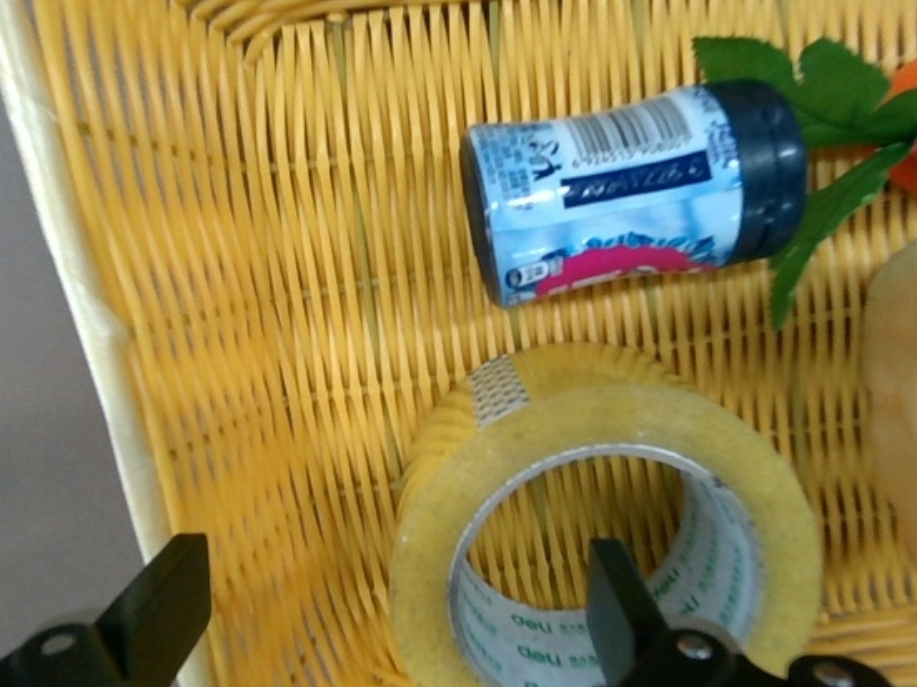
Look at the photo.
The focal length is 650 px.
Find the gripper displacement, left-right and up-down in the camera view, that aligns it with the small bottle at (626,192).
5.2 cm to the right, then 9.0 cm up
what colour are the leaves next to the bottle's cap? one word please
green
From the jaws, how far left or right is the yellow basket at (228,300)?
5.1 cm to the left
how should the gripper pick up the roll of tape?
pinch the ring wall, one finger inside the hole
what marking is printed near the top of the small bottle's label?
there's a barcode with dark vertical lines and digits under it.
